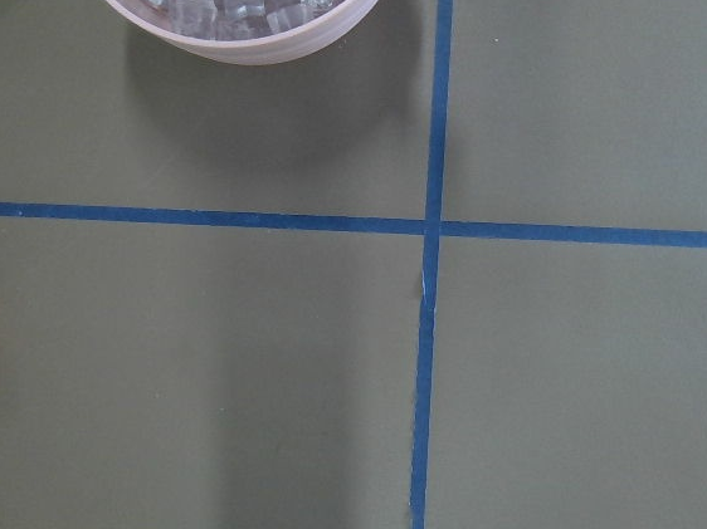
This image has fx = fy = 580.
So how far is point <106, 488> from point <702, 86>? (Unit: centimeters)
47.6 centimeters
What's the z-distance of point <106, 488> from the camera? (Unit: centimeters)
39.2 centimeters
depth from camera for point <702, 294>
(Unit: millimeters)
369 millimeters
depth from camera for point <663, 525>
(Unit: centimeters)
36.3 centimeters
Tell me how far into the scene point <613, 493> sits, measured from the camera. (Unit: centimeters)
36.6 centimeters
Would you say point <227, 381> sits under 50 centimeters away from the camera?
yes
